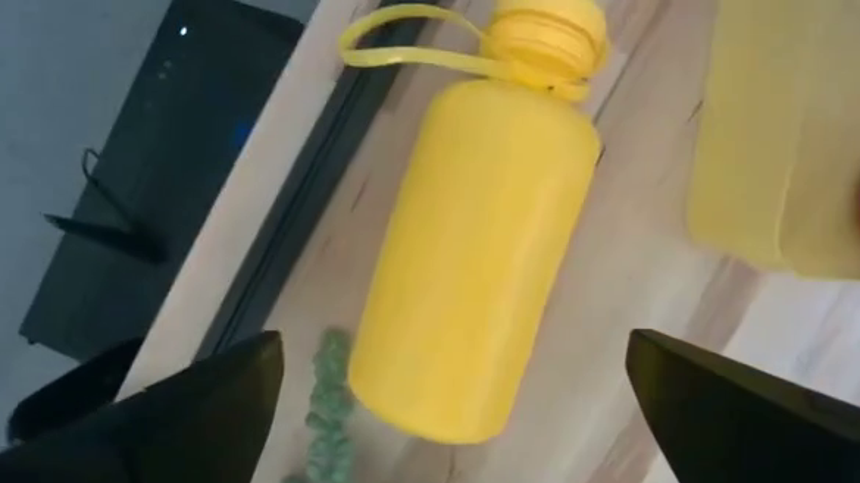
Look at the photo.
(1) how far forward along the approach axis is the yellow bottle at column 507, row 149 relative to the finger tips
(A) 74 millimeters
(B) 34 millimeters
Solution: A
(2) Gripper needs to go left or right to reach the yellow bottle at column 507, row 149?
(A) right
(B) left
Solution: A
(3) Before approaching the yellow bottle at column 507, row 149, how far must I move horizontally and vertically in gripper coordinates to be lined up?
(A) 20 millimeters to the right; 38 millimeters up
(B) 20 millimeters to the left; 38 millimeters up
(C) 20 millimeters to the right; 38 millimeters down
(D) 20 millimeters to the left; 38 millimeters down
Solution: A
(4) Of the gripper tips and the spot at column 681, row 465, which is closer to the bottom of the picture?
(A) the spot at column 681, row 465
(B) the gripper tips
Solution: A
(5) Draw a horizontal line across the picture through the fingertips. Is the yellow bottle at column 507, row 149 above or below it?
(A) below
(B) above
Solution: B
